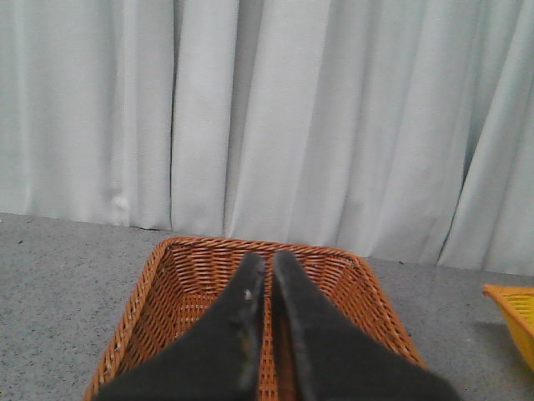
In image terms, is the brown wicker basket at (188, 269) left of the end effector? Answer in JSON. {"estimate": true}
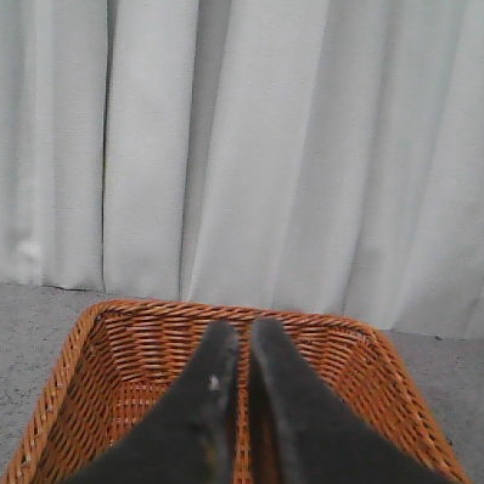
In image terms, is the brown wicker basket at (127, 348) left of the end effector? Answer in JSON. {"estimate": true}
